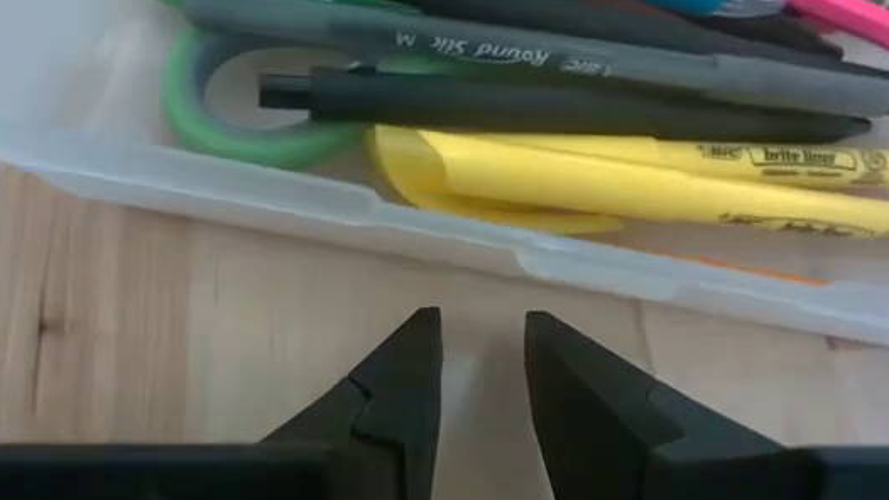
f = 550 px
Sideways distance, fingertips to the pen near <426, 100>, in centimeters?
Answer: Something like 1.1 cm left.
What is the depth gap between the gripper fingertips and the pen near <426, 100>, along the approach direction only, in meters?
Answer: Roughly 0.013 m.
